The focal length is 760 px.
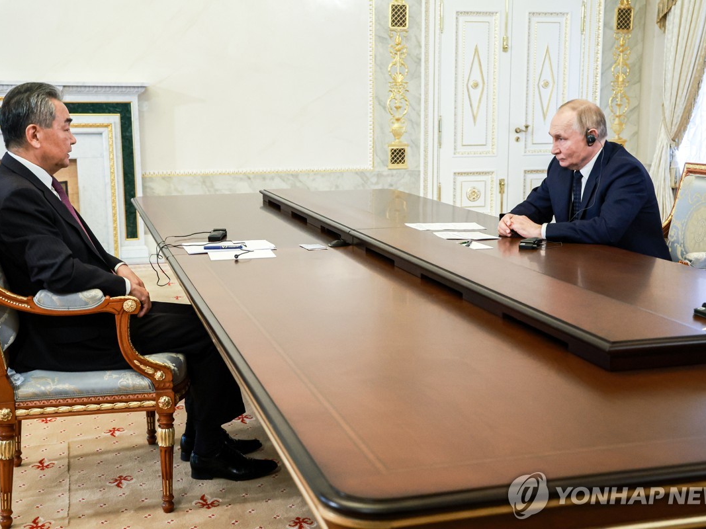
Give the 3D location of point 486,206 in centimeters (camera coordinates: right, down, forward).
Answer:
(129, -56, 736)

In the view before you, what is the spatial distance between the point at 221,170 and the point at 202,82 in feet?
2.45

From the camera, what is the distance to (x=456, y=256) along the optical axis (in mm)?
2468

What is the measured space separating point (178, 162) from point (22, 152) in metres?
3.96

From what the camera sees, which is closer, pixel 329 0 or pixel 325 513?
pixel 325 513

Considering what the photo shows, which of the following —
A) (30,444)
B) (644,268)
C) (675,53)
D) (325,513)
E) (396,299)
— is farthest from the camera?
(675,53)

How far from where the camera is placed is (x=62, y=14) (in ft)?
19.8

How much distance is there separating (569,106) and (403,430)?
2446 mm

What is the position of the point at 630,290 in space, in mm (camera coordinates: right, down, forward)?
(777, 73, 2136)

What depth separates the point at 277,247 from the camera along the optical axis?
289 cm

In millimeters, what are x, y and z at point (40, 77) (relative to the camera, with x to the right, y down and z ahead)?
(-2485, -1484, 6057)

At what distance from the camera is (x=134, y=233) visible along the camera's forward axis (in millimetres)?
6359

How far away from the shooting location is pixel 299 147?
268 inches

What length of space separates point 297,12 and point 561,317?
551cm

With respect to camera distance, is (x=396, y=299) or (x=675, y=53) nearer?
(x=396, y=299)

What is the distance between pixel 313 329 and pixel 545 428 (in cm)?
70

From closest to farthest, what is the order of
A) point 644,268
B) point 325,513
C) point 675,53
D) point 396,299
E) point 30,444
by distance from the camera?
point 325,513 < point 396,299 < point 644,268 < point 30,444 < point 675,53

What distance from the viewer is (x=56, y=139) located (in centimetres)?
260

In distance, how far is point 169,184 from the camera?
21.3ft

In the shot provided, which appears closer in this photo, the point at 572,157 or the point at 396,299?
the point at 396,299

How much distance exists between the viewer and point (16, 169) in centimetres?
251

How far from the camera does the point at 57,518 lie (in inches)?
93.1

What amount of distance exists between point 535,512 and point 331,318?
3.03 ft
